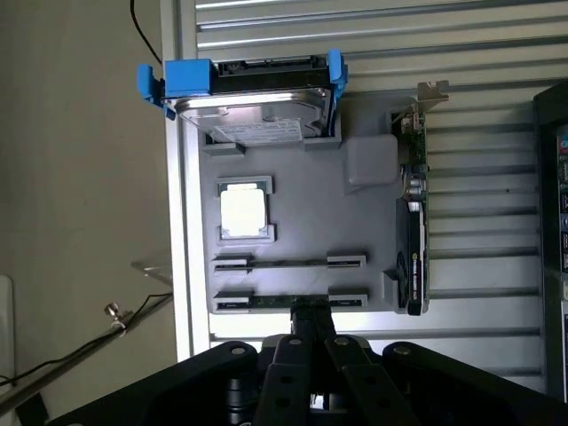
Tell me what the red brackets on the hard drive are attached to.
The brackets are blue, not red; they're on the drive's sides.
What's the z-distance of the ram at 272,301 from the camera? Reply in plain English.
Roughly 333 millimetres.
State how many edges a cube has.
A cube has 12 edges.
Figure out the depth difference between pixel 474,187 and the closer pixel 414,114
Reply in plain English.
Roughly 77 millimetres.
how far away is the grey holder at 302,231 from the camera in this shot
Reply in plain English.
Close to 341 millimetres.
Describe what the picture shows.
Seen from above, a black gripper reaches toward a grey fixture holding computer parts, including a hard drive, a processor, memory sticks and an expansion card, on a ridged metal table.
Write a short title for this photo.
Computer Parts in a Grey Holder
